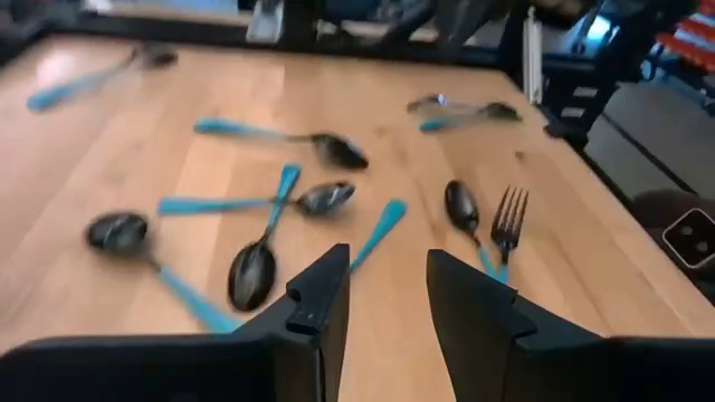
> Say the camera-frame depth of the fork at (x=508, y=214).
36.0 cm.
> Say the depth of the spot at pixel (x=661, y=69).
296.3 cm.
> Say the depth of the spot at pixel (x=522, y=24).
57.9 cm.
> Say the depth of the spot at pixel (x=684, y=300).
30.9 cm.
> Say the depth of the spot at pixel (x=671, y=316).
29.4 cm.
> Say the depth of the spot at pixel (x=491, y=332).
6.8 cm.
